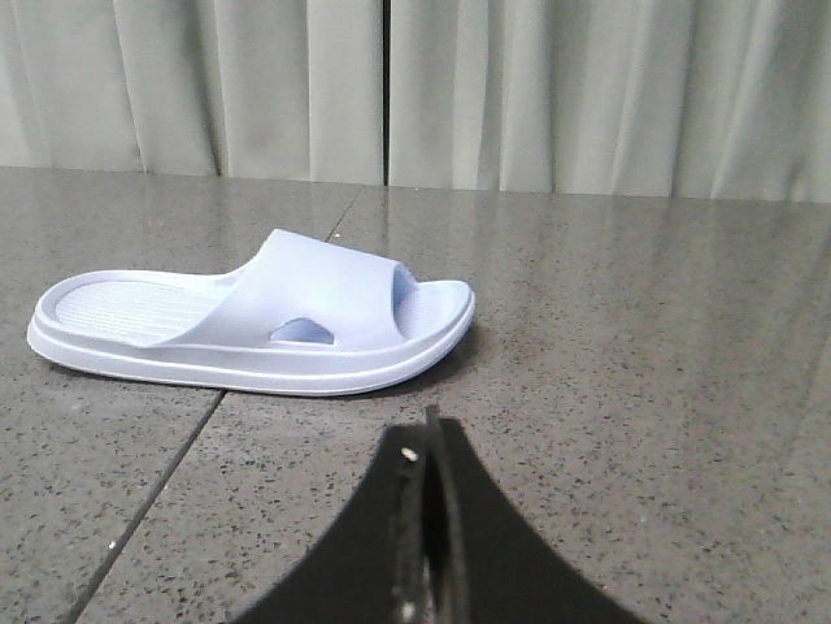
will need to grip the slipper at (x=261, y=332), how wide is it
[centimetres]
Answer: 7.1 centimetres
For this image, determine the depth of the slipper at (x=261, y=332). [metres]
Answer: 0.311 metres
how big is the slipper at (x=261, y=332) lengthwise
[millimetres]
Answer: 231 millimetres
